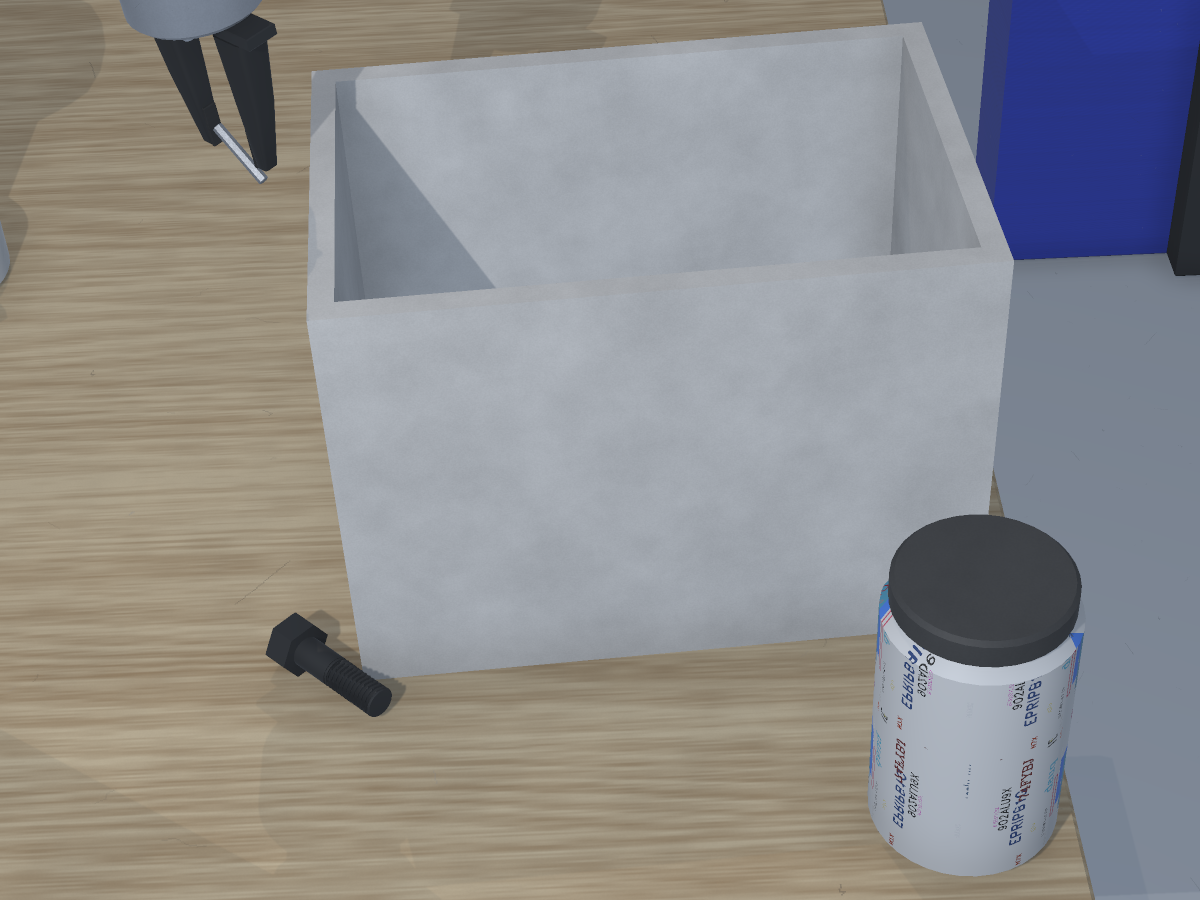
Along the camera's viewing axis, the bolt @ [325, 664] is 106 cm out.
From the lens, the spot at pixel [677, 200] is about 113 cm away.
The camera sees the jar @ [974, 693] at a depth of 89 cm.
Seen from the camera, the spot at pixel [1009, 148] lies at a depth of 256 cm.
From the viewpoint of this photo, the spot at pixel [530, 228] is 114 cm away.
